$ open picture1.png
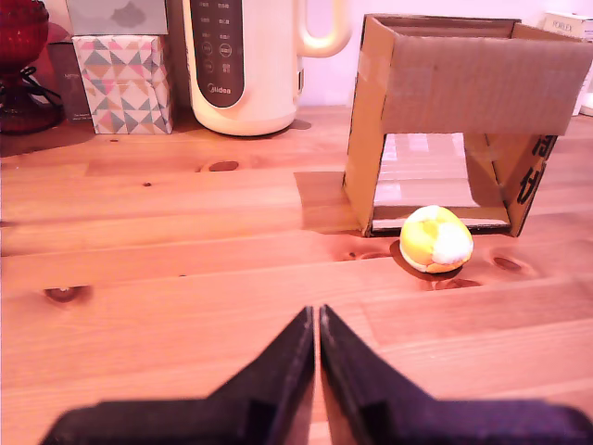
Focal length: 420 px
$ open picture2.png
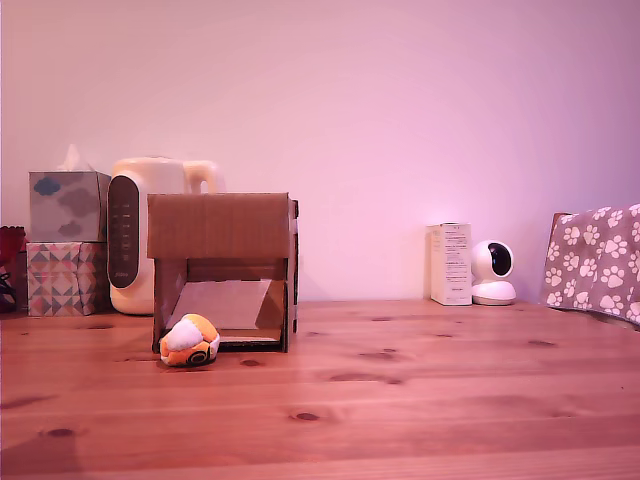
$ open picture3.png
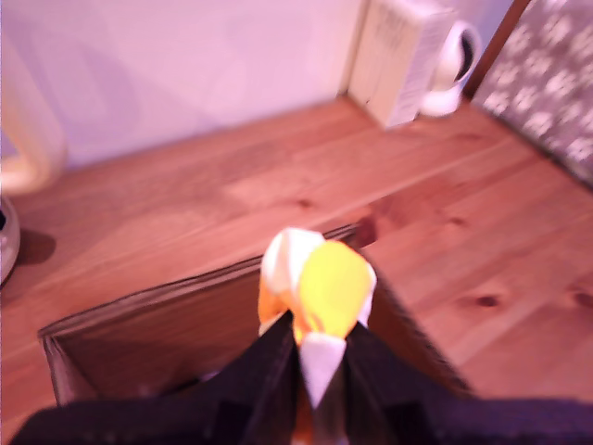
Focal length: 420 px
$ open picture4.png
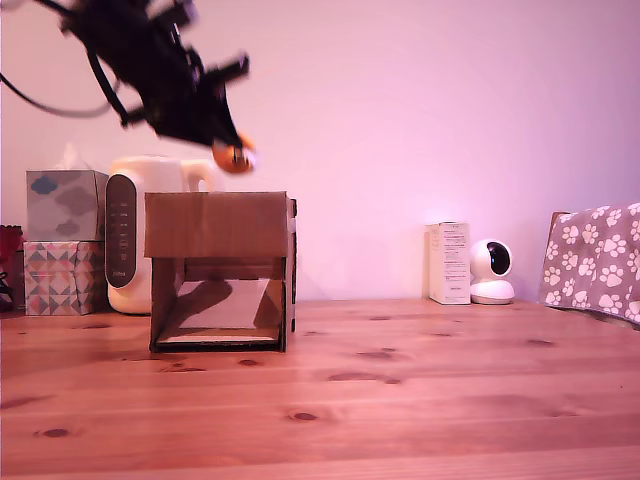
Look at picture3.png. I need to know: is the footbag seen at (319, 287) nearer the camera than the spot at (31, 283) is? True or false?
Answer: true
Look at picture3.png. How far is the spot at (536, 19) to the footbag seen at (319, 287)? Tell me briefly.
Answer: Estimated: 25.1 inches.
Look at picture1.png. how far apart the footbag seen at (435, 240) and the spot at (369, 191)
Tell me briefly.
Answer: Roughly 3.0 inches in a straight line.
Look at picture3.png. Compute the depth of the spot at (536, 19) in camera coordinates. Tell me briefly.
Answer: The spot at (536, 19) sits about 22.5 inches away.
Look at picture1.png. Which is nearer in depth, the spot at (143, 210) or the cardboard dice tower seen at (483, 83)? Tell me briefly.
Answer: Pretty sure it's the cardboard dice tower seen at (483, 83).
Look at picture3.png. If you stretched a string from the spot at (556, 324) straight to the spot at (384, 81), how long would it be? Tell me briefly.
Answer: That's roughly 13.7 inches.
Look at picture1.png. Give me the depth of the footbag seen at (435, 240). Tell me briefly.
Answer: About 13.3 inches.
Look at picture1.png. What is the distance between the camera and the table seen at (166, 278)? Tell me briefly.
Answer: Roughly 13.3 inches from the viewpoint.
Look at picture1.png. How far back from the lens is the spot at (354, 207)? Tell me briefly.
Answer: The spot at (354, 207) sits about 16.8 inches away.
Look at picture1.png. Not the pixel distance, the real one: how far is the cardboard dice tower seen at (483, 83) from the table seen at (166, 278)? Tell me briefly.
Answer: roughly 11.3 inches
